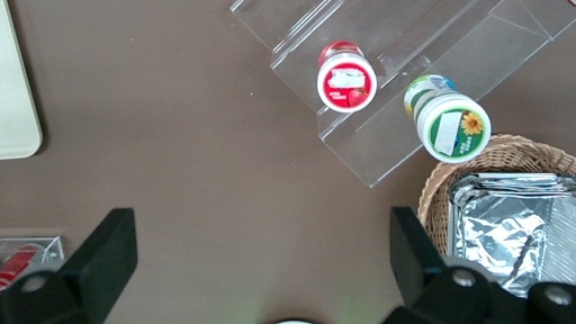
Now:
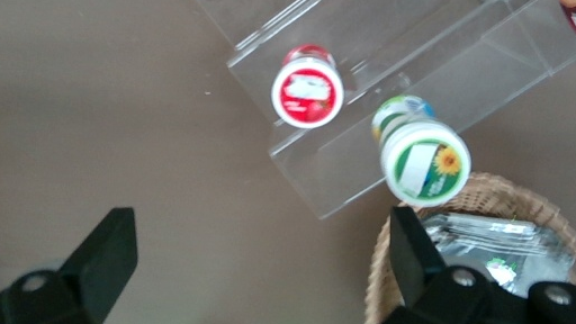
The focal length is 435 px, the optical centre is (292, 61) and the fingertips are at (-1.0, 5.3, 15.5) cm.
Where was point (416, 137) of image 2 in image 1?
[444, 108]
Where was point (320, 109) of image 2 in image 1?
[359, 95]
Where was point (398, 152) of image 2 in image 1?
[431, 122]
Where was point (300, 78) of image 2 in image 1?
[339, 71]
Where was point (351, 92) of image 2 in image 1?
[382, 77]
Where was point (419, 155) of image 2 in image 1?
[448, 122]
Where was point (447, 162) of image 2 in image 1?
[472, 124]
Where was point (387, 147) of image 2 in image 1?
[421, 119]
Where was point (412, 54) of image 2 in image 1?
[430, 38]
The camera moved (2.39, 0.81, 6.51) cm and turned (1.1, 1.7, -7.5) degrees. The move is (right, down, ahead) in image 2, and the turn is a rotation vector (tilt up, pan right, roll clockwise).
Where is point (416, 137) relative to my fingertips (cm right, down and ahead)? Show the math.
Same point in image 1: (444, 108)
Lens distortion: small
With the camera's turn undone = (444, 108) rotated by (-1.1, -1.7, 7.5) degrees = (422, 134)
Parallax in x = 422 - 416 = 6 px, too small to triangulate
Estimated depth ~ 27.7 cm
Right of the camera = (x - centre x) * depth / focal length = (416 - 292) * 27.7 / 435 = 7.9 cm
Down from the camera = (y - centre y) * depth / focal length = (137 - 61) * 27.7 / 435 = 4.8 cm
Offset = (right, down, depth) - fingertips = (7.9, 4.8, 27.7) - (-1.0, 5.3, 15.5) = (8.9, -0.5, 12.2) cm
Would the fingertips close on that exact spot? no
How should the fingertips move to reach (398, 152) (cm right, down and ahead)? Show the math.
Same point in image 1: (431, 122)
Lens distortion: small
With the camera's turn undone = (431, 122) rotated by (-1.1, -1.7, 7.5) degrees = (408, 147)
Parallax in x = 408 - 398 = 10 px
Pixels from centre = 408 - 292 = 116 px
Depth = (focal length * move right - pixels from centre * move ahead) / parallax = (435 * 2.39 - 116 * 6.51) / 10 = (1039.65 - 755.16) / 10 = 284.49 / 10 = 28.4 cm
Right of the camera = (x - centre x) * depth / focal length = (398 - 292) * 28.4 / 435 = 6.9 cm
Down from the camera = (y - centre y) * depth / focal length = (152 - 61) * 28.4 / 435 = 5.9 cm
Offset = (right, down, depth) - fingertips = (6.9, 5.9, 28.4) - (-1.0, 5.3, 15.5) = (7.9, 0.6, 12.9) cm
Would the fingertips close on that exact spot? no
